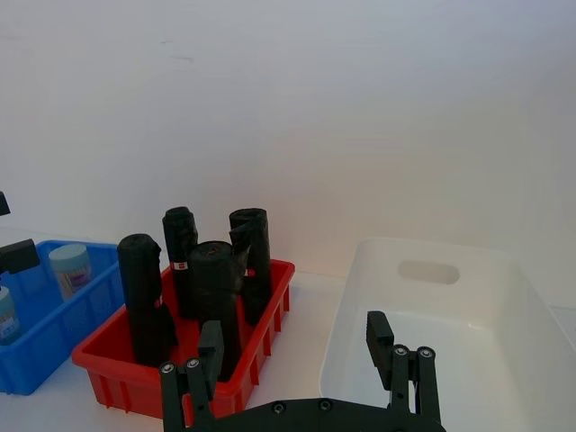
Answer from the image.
1. Tell me the distance from the camera to the spot at (163, 358). Use cm.
41.9cm.
2. Which object lies further away from the lens, the spot at (53, 380) or the spot at (62, 277)?
The spot at (62, 277).
3. Which of these is closer to the viewer: the spot at (549, 288) or the spot at (504, 86)?
The spot at (504, 86).
4. Tell me how far into the scene the spot at (431, 158) sits, measured from the camera. Use cm.
49.9cm.
5. So how far away from us is the spot at (440, 101) in this picture? Use cm.
47.0cm.
6. How far is the spot at (431, 158) from the spot at (62, 277)? Use cm.
56.1cm.
